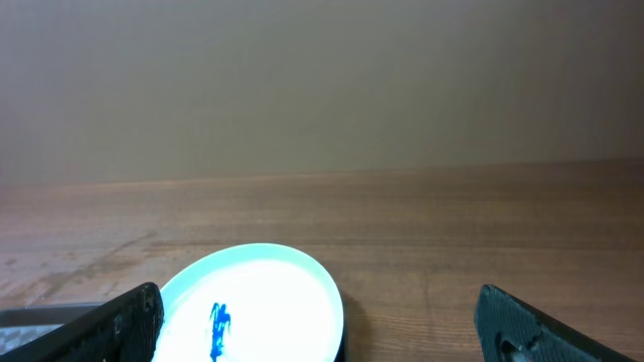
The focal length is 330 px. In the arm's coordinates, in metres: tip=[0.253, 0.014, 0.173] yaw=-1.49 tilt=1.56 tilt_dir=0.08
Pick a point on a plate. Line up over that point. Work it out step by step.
Plate: at (254, 302)
Spot straight below the gripper: below the image
Error right in the image ≈ -0.081 m
Error up in the image ≈ 0.169 m
Image right, in the arm's axes = (cos(yaw), sin(yaw)) = (cos(-1.49), sin(-1.49)) = (0.081, -0.997)
Image up, in the arm's axes = (-sin(yaw), cos(yaw)) = (0.997, 0.081)
Move = error right * image right + error up * image up = -0.081 * (0.081, -0.997) + 0.169 * (0.997, 0.081) = (0.162, 0.094) m
Goal = tip + move = (0.253, 0.014) + (0.162, 0.094) = (0.415, 0.108) m
Distance to move = sqrt(0.162^2 + 0.094^2) = 0.187 m
Lined up already (within 0.02 m)? 0.187 >= 0.02, so no
